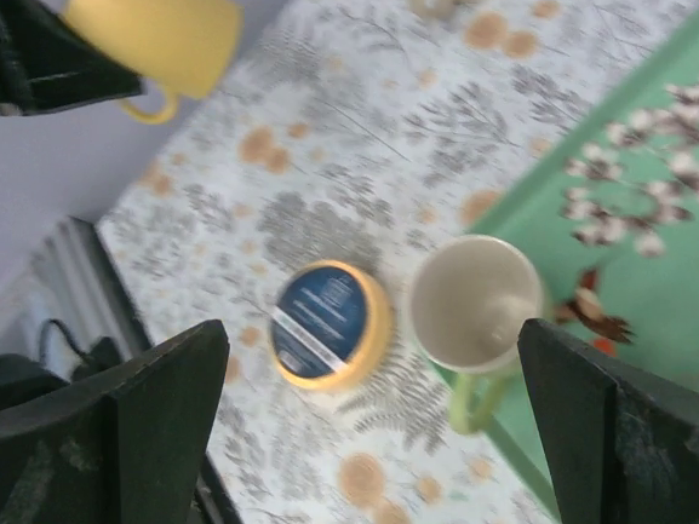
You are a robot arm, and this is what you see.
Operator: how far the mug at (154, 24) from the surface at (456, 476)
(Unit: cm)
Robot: It's about 38.5 centimeters.
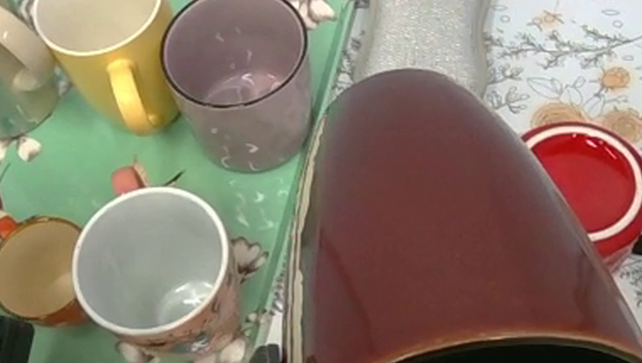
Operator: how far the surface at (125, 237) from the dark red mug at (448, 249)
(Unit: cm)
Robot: It's about 31.1 centimeters.
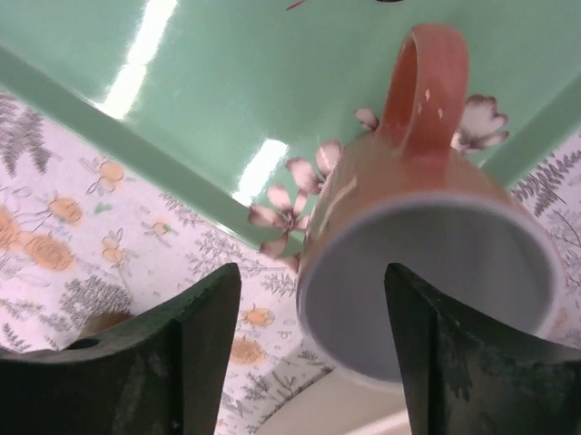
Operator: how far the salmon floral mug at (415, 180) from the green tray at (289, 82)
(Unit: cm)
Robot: It's about 10.5 centimeters.
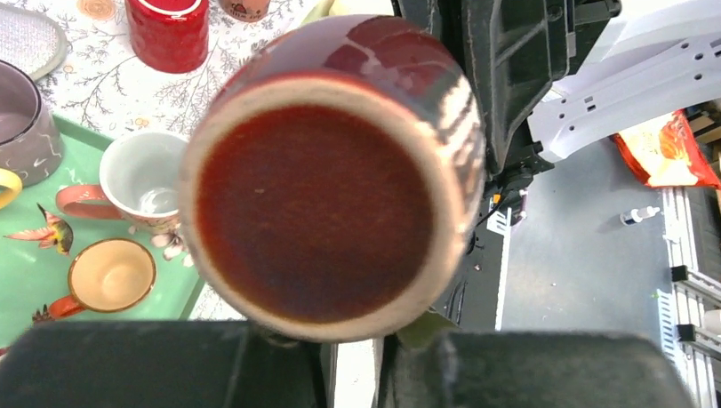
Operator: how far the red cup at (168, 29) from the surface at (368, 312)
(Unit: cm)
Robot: It's about 45.7 centimeters.
